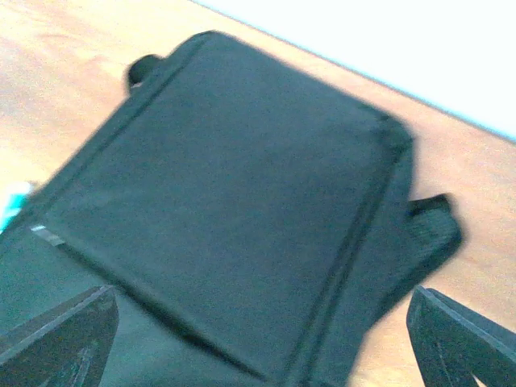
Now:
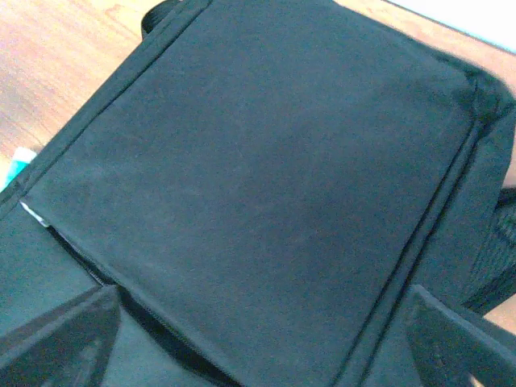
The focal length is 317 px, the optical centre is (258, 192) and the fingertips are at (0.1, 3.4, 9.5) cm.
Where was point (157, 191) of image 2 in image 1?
[154, 211]
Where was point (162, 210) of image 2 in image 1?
[159, 225]
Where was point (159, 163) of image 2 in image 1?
[154, 189]
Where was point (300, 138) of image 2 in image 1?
[263, 167]
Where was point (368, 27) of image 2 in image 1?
[311, 83]
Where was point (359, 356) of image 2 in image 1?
[315, 326]
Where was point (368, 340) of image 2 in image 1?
[320, 315]
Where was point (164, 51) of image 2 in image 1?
[154, 99]
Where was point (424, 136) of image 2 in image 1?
[352, 164]
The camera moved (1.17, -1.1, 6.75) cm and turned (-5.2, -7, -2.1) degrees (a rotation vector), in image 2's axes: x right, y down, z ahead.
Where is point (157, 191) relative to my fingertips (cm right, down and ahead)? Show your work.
Same point in image 1: (154, 211)
Lens distortion: small
With the camera's turn undone = (154, 211) rotated by (5.2, 7, 2.1) degrees = (195, 179)
Shift in x = 195 - 157 = 38 px
Pixels from centre = 195 - 258 = -63 px
Depth = (focal length * move right - pixels from centre * move ahead) / shift = (317 * 1.17 - (-63) * 6.75) / 38 = (370.89 - (-425.25)) / 38 = 796.14 / 38 = 21.0 cm
Right of the camera = (x - centre x) * depth / focal length = (157 - 258) * 21.0 / 317 = -6.7 cm
Down from the camera = (y - centre y) * depth / focal length = (191 - 192) * 21.0 / 317 = -0.1 cm
Offset = (right, down, depth) - fingertips = (-6.7, -0.1, 21.0) - (0.1, 3.4, 9.5) = (-6.8, -3.5, 11.5) cm
Is that point where the fingertips would close? no
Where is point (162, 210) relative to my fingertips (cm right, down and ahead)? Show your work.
Same point in image 1: (159, 225)
Lens distortion: small
With the camera's turn undone = (159, 225) rotated by (5.2, 7, 2.1) degrees = (200, 193)
Shift in x = 200 - 162 = 38 px
Pixels from centre = 200 - 258 = -58 px
Depth = (focal length * move right - pixels from centre * move ahead) / shift = (317 * 1.17 - (-58) * 6.75) / 38 = (370.89 - (-391.5)) / 38 = 762.39 / 38 = 20.1 cm
Right of the camera = (x - centre x) * depth / focal length = (162 - 258) * 20.1 / 317 = -6.1 cm
Down from the camera = (y - centre y) * depth / focal length = (210 - 192) * 20.1 / 317 = 1.1 cm
Offset = (right, down, depth) - fingertips = (-6.1, 1.1, 20.1) - (0.1, 3.4, 9.5) = (-6.2, -2.3, 10.6) cm
Is that point where the fingertips would close? no
